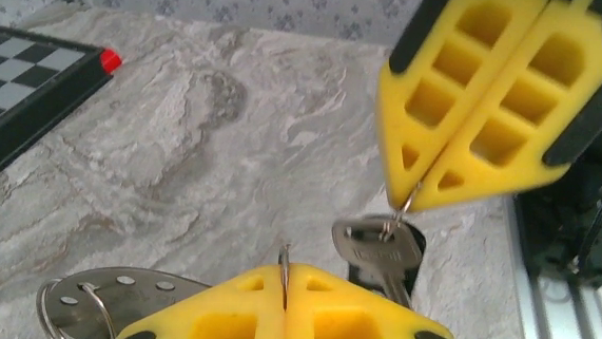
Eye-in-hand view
the silver key at (383, 258) distance along gripper axis: 23 mm.
the silver key at (383, 258) side relative to gripper (left/right): Right.
